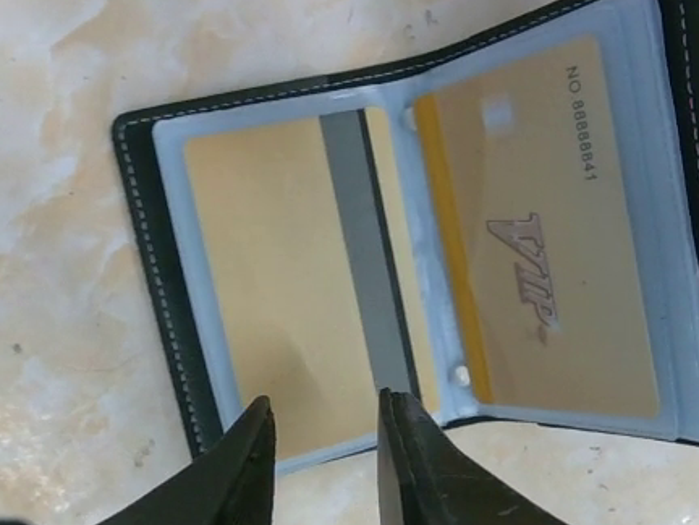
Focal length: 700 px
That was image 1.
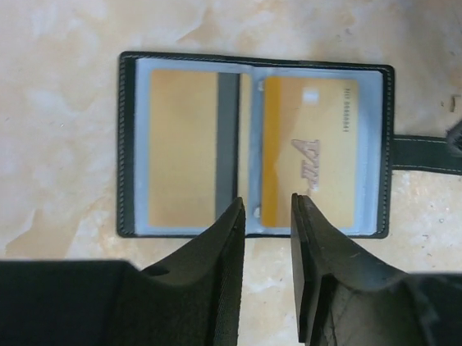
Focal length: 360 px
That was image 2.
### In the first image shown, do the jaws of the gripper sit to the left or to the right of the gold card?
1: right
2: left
2

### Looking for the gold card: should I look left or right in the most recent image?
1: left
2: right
2

